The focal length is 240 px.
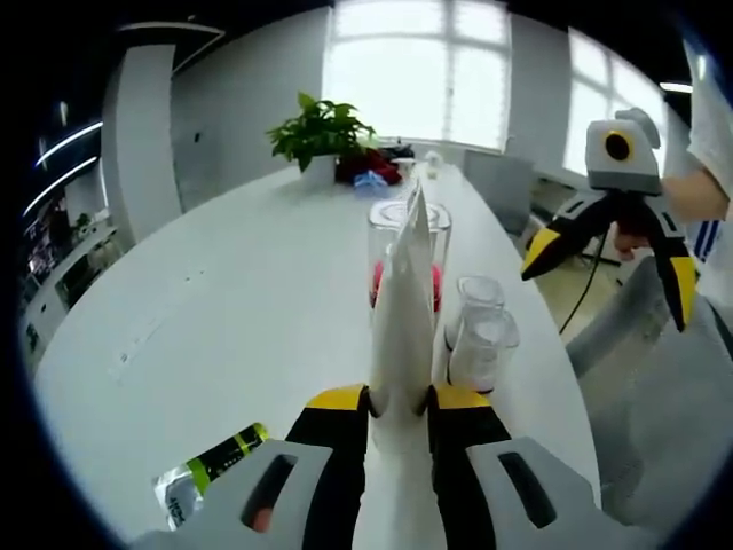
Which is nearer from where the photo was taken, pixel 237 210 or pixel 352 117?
pixel 237 210

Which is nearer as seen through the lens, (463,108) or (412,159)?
(412,159)

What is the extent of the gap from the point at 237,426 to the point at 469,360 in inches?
8.08

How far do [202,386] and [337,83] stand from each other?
239.7cm

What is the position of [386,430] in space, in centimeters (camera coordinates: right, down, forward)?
(-0.1, 7.0, 10.0)

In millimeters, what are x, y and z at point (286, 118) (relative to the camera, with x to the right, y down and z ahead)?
(-985, -1576, 1789)

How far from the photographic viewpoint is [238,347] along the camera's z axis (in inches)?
9.26

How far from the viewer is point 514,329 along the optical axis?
11.1 cm

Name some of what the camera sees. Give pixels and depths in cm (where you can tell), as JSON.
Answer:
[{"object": "red collar", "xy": [436, 287]}, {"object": "white table", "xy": [229, 308], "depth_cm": 28.7}, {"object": "white tube", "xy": [404, 303], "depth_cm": 7.3}, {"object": "potted plant", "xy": [316, 135], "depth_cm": 66.4}]

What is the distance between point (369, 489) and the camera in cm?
13.2

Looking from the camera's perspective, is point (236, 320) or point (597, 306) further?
point (597, 306)

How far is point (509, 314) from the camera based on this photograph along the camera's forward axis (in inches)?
4.67

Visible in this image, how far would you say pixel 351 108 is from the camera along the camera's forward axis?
737mm

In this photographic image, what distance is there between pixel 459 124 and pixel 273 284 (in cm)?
215.5

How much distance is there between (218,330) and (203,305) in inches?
2.97

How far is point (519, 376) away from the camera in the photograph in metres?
0.217

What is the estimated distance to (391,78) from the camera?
1567mm

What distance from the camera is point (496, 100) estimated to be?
1.548 meters
